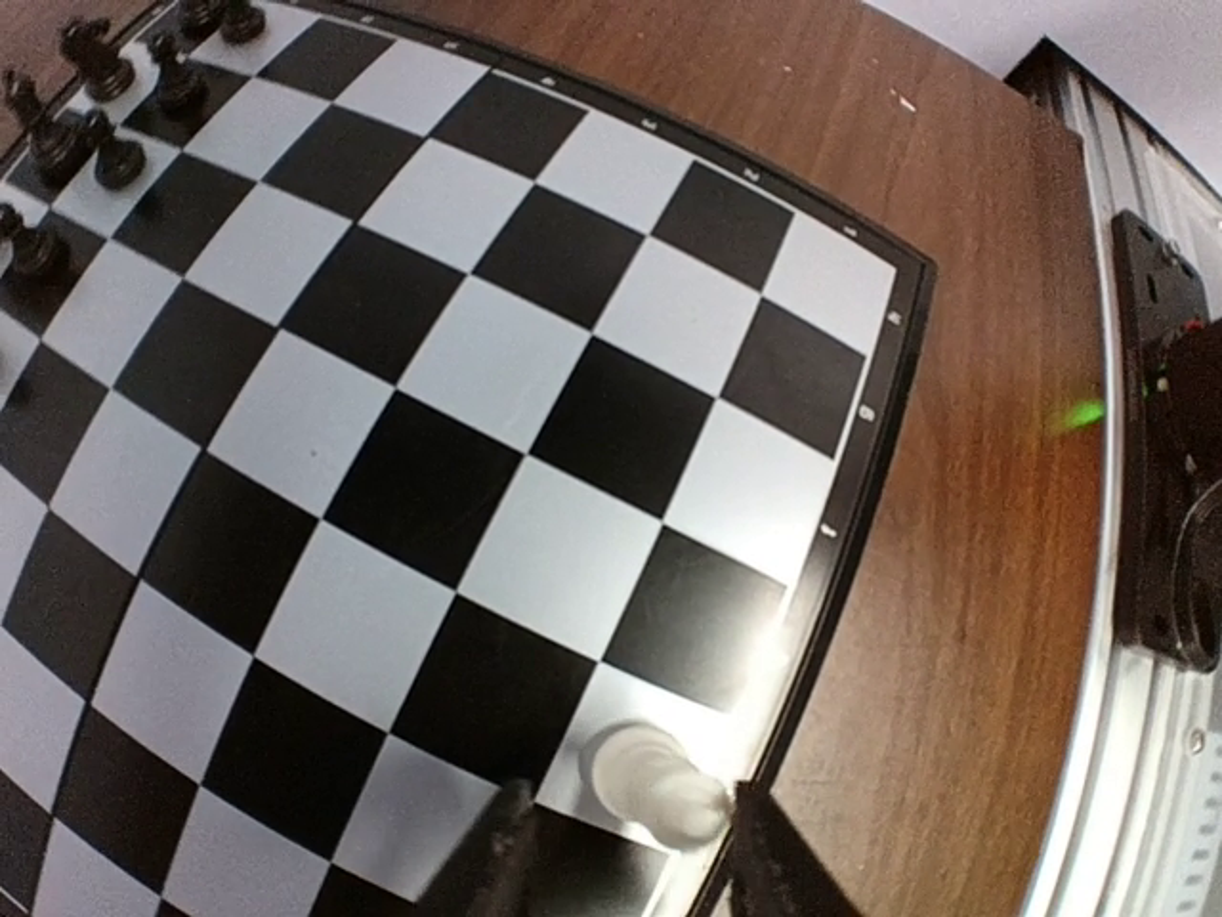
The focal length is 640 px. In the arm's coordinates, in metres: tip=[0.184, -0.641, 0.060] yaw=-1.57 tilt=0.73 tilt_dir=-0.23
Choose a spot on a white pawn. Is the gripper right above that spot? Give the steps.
White pawn: at (646, 782)
Going straight down, the gripper lands at: (634, 810)
Offset right in the picture ≈ 0.000 m
Offset up in the picture ≈ 0.007 m
Picture right, in the arm's axes = (cos(yaw), sin(yaw)) = (cos(-1.57), sin(-1.57)) = (0.001, -1.000)
Picture up, in the arm's axes = (-sin(yaw), cos(yaw)) = (1.000, 0.001)
Move = offset right × picture right + offset up × picture up = 0.000 × (0.001, -1.000) + 0.007 × (1.000, 0.001) = (0.007, 0.000) m
Goal = tip + move = (0.184, -0.641) + (0.007, 0.000) = (0.191, -0.641) m
Distance to move = √(0.007² + 0.000²) = 0.007 m
Lined up (within 0.02 m)? 0.007 < 0.02, so yes
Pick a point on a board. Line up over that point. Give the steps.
Board: at (451, 415)
Going straight down, the gripper lands at: (634, 810)
Offset right in the picture ≈ -0.034 m
Offset up in the picture ≈ 0.074 m
Picture right, in the arm's axes = (cos(yaw), sin(yaw)) = (cos(-1.57), sin(-1.57)) = (0.001, -1.000)
Picture up, in the arm's axes = (-sin(yaw), cos(yaw)) = (1.000, 0.001)
Move = offset right × picture right + offset up × picture up = -0.034 × (0.001, -1.000) + 0.074 × (1.000, 0.001) = (0.074, 0.034) m
Goal = tip + move = (0.184, -0.641) + (0.074, 0.034) = (0.258, -0.607) m
Distance to move = √(0.074² + 0.034²) = 0.081 m
Lined up already (within 0.02 m)? 0.081 ≥ 0.02, so no
